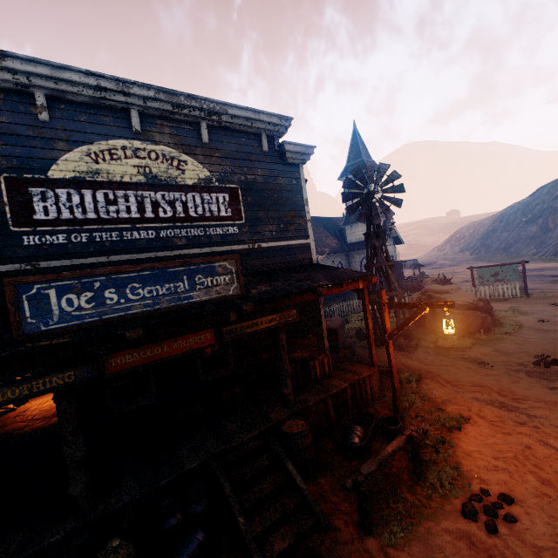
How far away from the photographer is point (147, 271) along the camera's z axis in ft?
15.6

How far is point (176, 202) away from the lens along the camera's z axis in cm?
704

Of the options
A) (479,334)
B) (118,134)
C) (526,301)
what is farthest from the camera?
(526,301)

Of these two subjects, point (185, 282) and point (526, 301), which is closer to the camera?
point (185, 282)

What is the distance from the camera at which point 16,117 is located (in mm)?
5391

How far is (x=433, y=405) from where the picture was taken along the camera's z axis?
7578mm

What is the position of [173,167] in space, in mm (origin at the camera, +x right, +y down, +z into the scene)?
(-2667, -2798, 7023)

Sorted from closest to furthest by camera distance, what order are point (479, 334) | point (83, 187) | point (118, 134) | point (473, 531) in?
point (473, 531) → point (83, 187) → point (118, 134) → point (479, 334)

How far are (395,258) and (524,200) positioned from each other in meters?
48.0

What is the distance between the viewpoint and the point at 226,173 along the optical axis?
7.86 m

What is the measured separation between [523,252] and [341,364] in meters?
54.1

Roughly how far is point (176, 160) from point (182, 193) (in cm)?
82

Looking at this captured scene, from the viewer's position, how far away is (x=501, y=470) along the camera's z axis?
5191mm

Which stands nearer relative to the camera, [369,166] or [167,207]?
[167,207]

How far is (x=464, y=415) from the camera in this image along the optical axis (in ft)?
22.9

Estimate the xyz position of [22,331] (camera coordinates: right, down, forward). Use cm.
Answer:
(-350, 72, 381)

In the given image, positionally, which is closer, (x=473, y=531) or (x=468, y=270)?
(x=473, y=531)

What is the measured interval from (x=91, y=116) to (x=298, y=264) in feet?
21.1

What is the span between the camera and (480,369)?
365 inches

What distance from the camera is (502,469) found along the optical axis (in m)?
5.21

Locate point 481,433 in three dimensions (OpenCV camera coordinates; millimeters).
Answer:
(4518, 3449, 6219)

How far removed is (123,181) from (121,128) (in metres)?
1.23

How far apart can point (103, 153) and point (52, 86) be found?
4.53 ft
